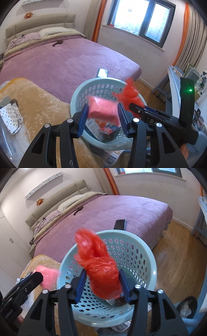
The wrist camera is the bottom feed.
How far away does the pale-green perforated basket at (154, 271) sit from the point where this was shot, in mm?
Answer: Looks like 129 millimetres.
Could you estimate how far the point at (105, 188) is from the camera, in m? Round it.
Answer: Approximately 1.78 metres.
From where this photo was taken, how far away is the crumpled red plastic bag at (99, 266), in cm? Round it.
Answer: 11 centimetres, roughly.
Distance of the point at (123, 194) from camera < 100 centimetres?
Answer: No.
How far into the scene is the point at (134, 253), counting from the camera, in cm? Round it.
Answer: Estimated at 23 centimetres.
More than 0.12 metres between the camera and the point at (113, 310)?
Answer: Yes.
